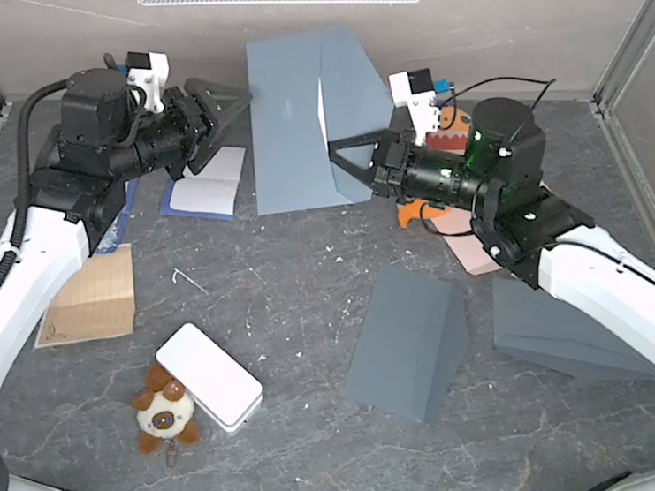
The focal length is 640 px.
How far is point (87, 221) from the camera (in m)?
0.57
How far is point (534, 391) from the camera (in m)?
0.89
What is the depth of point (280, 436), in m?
0.85
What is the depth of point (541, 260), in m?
0.58
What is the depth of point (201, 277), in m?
1.00
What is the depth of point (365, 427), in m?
0.85
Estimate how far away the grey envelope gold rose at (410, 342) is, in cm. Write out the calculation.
Physical size ≈ 20.8 cm
Opposite edges: (391, 408), (429, 276)
Apparent size = √((429 − 391)² + (408 − 276)²) = 137 px
Depth = focal length × physical size ÷ apparent size = 640 × 20.8 ÷ 137 = 97.2 cm
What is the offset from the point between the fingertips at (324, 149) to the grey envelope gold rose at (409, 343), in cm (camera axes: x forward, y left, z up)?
17.7, -13.7, -27.5
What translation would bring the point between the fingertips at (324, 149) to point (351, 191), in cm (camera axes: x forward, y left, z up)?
-2.6, -2.7, -4.6
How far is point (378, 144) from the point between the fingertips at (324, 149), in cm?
6.7
